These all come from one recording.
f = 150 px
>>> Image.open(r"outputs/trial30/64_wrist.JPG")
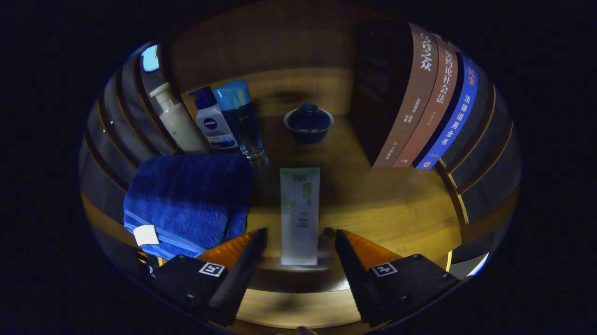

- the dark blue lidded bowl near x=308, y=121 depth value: 8.1 inches.
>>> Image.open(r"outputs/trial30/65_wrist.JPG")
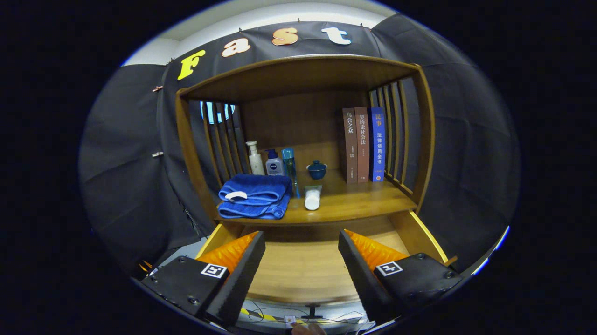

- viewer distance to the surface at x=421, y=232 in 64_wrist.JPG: 5.7 inches.
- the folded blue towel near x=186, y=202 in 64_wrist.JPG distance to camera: 4.7 inches.
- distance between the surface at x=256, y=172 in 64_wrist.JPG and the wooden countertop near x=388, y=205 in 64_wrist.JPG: 7.6 inches.
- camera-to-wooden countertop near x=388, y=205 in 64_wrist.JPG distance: 7.0 inches.
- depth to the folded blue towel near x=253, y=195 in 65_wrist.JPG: 14.3 inches.
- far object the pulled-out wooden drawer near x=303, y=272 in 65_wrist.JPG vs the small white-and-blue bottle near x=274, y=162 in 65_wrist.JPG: The small white-and-blue bottle.
